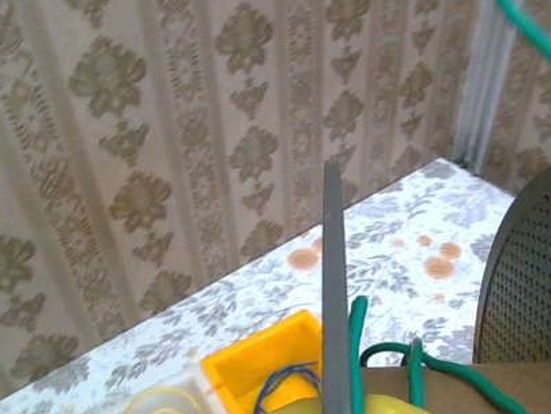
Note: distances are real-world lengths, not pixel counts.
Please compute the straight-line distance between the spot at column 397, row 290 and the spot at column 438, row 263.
Around 7.8cm.
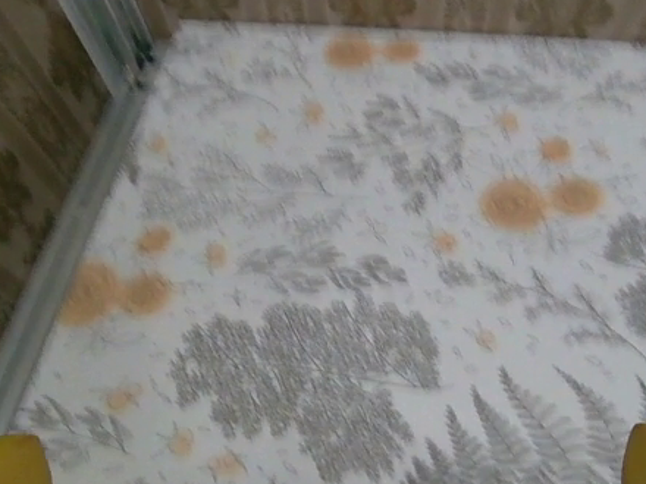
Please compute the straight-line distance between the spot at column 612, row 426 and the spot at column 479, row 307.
Around 9.3cm.
